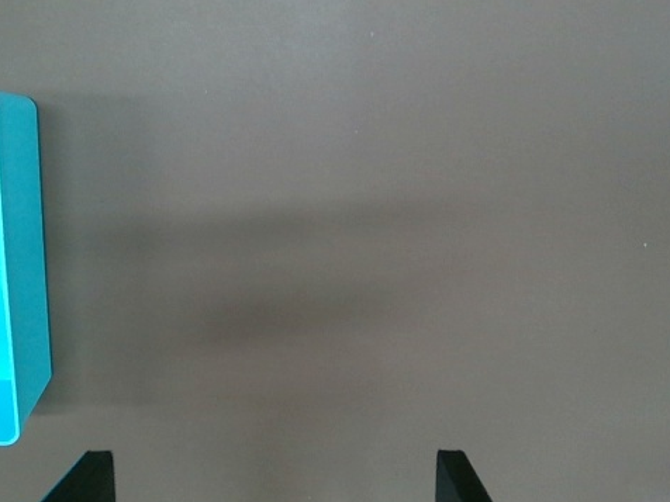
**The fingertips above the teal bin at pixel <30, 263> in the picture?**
no

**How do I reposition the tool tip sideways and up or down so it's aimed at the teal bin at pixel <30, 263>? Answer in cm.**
left: 25.1 cm, up: 2.3 cm

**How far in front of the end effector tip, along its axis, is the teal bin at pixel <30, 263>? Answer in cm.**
approximately 34.3 cm

